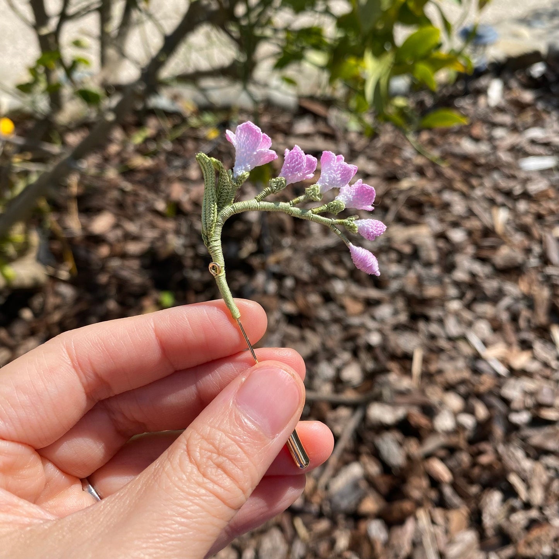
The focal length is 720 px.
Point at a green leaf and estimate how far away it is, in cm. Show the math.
Pixel: (207, 198)
Edge pixels: (204, 153), (208, 243)
Size in the image = sqrt((208 - 204)**2 + (243 - 153)**2) = 90 px
True size ~ 1.9 cm
Depth = focal length * true size / size in the image = 720 * 1.9 / 90 = 15.2 cm
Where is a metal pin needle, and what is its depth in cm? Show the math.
Pixel: (294, 437)
Edge pixels: (237, 318), (305, 467)
Size in the image = sqrt((305 - 237)**2 + (467 - 318)**2) = 164 px
True size ~ 3.8 cm
Depth = focal length * true size / size in the image = 720 * 3.8 / 164 = 16.7 cm
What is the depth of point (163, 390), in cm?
19.5
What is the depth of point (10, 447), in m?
0.170
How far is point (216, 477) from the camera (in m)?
0.152
